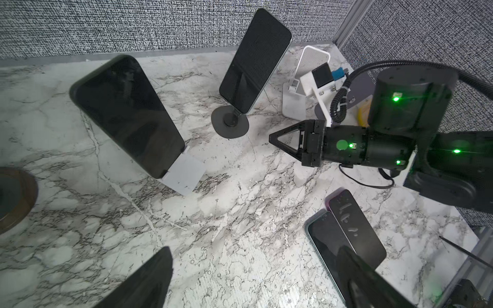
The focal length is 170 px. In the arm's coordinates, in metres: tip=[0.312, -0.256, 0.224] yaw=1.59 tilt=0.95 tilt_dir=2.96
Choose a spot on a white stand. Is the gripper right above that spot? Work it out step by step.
White stand: pixel (184, 173)
Going straight down, the gripper lands at: (215, 252)
Offset right in the image ~ -0.068 m
Offset up in the image ~ 0.120 m
Image right, in the arm's axes = (cos(yaw), sin(yaw)) = (cos(1.59), sin(1.59)) = (-0.019, 1.000)
Image up, in the arm's axes = (-sin(yaw), cos(yaw)) = (-1.000, -0.019)
Move = offset right * image right + offset up * image up = -0.068 * (-0.019, 1.000) + 0.120 * (-1.000, -0.019) = (-0.119, -0.070) m
New position = tip + move = (0.312, -0.256) + (-0.119, -0.070) = (0.193, -0.326) m
Length of the move = sqrt((-0.119)**2 + (-0.070)**2) = 0.138 m
Lined up (within 0.02 m)? 0.138 >= 0.02, so no
